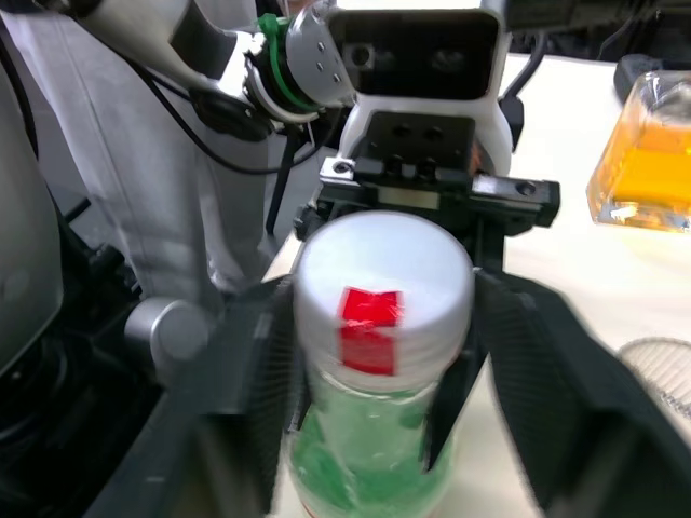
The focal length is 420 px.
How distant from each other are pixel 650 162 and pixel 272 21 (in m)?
0.306

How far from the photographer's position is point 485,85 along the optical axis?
0.124 meters

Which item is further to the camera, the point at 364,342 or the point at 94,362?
the point at 94,362

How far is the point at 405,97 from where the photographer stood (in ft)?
0.438

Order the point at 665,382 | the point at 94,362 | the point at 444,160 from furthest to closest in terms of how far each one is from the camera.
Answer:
1. the point at 94,362
2. the point at 665,382
3. the point at 444,160

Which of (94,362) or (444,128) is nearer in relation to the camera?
(444,128)

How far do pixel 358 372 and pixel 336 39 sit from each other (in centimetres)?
9.1

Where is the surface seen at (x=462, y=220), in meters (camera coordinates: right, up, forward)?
(0.034, 0.010, 0.128)

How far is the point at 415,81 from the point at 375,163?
0.028m

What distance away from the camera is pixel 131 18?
0.858 ft

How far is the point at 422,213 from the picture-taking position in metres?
0.128

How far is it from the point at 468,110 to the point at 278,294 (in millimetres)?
93

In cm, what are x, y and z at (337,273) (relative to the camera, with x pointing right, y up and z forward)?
(-0.2, -0.4, 9.1)

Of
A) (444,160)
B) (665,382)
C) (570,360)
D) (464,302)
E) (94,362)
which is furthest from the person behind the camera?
(94,362)

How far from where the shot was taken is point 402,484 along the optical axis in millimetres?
122

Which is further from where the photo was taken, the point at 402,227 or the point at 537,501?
the point at 402,227

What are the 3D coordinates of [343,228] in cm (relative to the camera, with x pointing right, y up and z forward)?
(-0.1, 0.6, 10.2)

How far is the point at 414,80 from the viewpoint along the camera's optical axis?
0.127 metres

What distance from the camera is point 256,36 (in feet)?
0.954

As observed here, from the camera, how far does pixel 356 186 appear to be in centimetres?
12.7

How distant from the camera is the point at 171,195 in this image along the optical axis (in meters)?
0.726

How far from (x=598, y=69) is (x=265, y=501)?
69.2 cm

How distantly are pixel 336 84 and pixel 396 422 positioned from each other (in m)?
0.230
